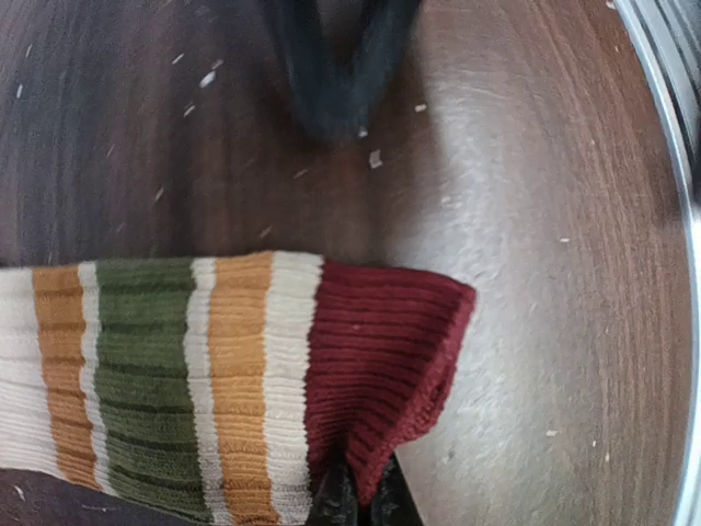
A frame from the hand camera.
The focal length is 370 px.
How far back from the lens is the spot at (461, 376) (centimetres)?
roughly 10.3 centimetres
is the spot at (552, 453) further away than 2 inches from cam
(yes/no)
yes
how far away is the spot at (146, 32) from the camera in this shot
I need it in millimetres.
roughly 100 millimetres
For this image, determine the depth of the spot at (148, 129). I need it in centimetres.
roughly 9.8 centimetres
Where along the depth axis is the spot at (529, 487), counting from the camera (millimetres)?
roughly 103 millimetres
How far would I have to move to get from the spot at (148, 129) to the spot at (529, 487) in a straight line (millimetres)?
roughly 173 millimetres
